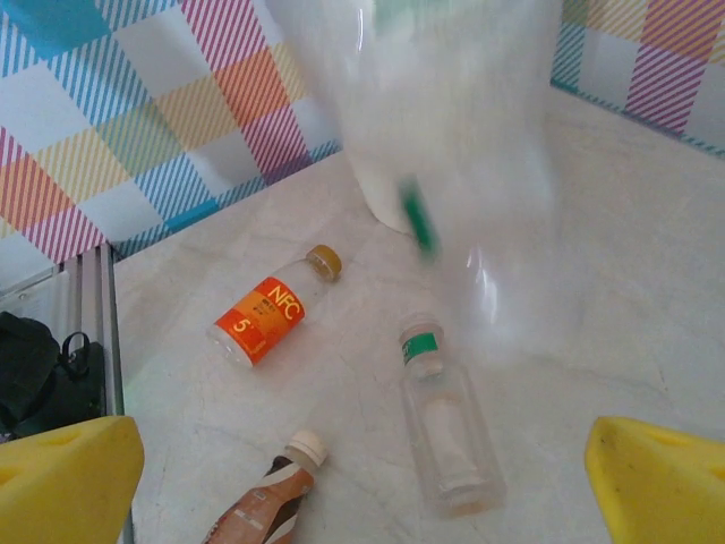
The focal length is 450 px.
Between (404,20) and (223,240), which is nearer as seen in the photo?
(404,20)

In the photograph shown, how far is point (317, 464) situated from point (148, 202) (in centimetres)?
51.0

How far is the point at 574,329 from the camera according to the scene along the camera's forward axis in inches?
15.82

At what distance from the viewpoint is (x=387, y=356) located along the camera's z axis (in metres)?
0.432

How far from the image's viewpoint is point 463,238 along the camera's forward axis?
51.0cm

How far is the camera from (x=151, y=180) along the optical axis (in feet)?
2.187

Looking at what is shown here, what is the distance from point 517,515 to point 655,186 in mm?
387

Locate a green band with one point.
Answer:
(419, 346)

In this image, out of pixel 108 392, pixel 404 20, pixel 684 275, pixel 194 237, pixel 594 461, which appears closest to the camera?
pixel 594 461

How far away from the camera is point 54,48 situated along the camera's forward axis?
0.523m

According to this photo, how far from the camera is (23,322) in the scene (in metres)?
0.392

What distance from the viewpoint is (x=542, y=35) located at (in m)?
0.371

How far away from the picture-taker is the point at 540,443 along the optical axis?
346mm

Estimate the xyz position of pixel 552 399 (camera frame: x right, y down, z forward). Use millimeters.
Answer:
(161, 104, 366)

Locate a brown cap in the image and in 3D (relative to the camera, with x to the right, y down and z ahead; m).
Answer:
[325, 263], at (-0.034, -0.011, 0.488)

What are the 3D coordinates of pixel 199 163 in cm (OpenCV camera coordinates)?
(-24.2, -16.9, 68.2)

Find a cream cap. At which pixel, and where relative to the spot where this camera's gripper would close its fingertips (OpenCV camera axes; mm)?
(307, 445), offset (-42, 105, 268)

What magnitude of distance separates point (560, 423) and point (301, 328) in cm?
26.3

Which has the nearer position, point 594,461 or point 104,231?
point 594,461

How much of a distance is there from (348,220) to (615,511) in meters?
0.515
